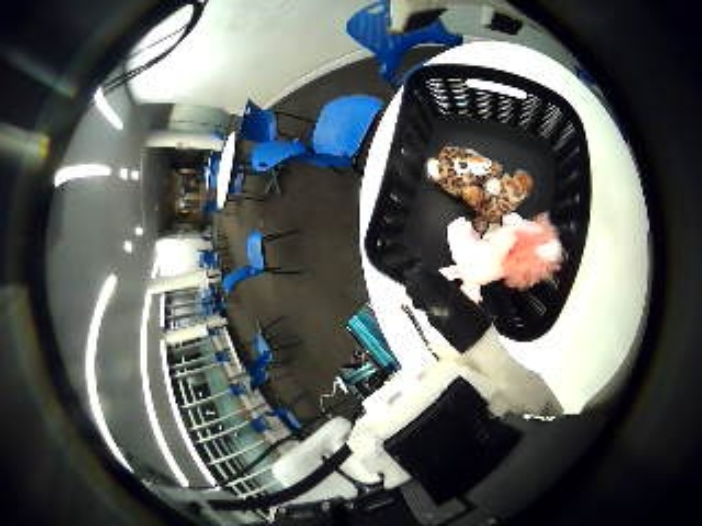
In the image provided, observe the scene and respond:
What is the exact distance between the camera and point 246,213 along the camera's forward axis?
122.57 inches

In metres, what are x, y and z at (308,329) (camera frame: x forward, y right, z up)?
(2.049, -0.539, -0.936)

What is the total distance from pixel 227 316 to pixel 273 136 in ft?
22.632

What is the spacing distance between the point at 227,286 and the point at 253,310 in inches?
88.37

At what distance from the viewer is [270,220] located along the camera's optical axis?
2.427 metres

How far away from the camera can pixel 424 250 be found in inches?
12.80

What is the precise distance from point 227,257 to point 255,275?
4.023 metres

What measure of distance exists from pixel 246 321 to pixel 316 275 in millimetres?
3285

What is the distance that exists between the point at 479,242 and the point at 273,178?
265.8 centimetres

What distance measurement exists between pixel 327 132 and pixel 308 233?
1.176 m

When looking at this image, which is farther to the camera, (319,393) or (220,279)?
(220,279)

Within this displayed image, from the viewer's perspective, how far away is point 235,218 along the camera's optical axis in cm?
365.1

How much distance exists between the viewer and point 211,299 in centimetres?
499.4

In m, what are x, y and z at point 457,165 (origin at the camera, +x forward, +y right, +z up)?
(0.208, 0.170, 0.147)

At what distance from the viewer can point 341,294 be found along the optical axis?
164.9 centimetres

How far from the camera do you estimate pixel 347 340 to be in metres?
1.658

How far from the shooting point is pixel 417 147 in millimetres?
275

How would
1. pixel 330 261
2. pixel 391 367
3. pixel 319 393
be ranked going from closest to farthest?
pixel 391 367, pixel 330 261, pixel 319 393

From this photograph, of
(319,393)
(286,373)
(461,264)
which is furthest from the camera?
(286,373)

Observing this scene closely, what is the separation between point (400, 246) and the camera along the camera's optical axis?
1.123 ft

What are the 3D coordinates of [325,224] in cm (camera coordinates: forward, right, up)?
(169.6, -24.3, 36.0)

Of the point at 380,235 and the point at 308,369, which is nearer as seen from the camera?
the point at 380,235

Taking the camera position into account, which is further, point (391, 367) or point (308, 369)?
point (308, 369)
